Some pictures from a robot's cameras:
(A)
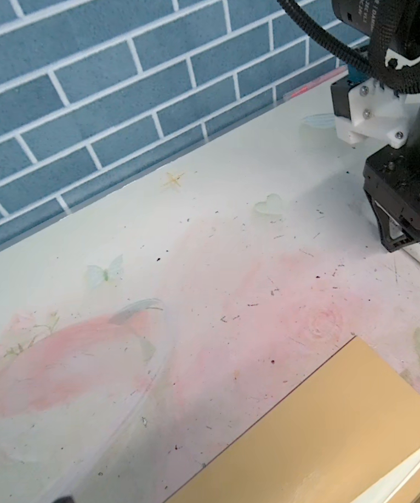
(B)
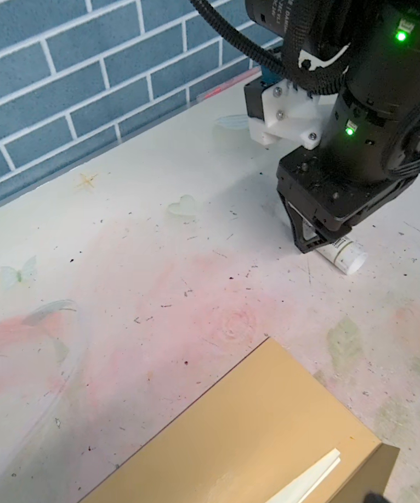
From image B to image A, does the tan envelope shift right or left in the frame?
right
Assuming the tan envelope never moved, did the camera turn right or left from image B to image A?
left
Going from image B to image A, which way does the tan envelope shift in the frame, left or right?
right
